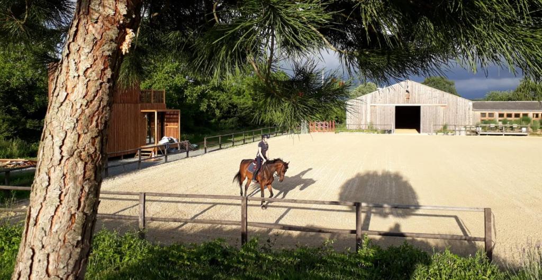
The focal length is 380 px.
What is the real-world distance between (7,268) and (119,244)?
3.42 ft

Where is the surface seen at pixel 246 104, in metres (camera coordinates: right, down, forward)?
(-0.19, -0.27, 2.83)

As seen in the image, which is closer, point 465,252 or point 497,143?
point 465,252

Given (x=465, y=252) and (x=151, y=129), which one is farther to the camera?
(x=151, y=129)

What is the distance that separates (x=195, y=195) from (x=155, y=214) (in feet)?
9.26

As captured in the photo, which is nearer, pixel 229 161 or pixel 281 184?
pixel 281 184

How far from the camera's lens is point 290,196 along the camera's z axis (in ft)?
30.3

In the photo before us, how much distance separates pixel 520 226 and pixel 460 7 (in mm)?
5926

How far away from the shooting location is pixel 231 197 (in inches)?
200

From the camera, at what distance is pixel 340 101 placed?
2.62m

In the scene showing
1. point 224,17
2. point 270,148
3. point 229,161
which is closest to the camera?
point 224,17

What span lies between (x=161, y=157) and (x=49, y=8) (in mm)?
14391

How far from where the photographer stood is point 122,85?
4.15 metres

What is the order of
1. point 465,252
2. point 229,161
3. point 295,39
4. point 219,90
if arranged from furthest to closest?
point 219,90 → point 229,161 → point 465,252 → point 295,39

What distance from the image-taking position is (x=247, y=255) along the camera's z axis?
13.0 ft

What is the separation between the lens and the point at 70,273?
1760 mm

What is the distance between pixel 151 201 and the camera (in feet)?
27.6

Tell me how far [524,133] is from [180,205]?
34.2m

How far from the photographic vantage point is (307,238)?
5984 millimetres

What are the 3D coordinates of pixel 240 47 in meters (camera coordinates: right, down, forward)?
(-0.20, -0.60, 2.42)

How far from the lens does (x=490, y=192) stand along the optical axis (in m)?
9.65

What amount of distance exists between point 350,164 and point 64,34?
1267 centimetres

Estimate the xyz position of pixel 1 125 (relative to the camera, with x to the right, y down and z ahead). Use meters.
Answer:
(-11.85, -0.64, 16.52)
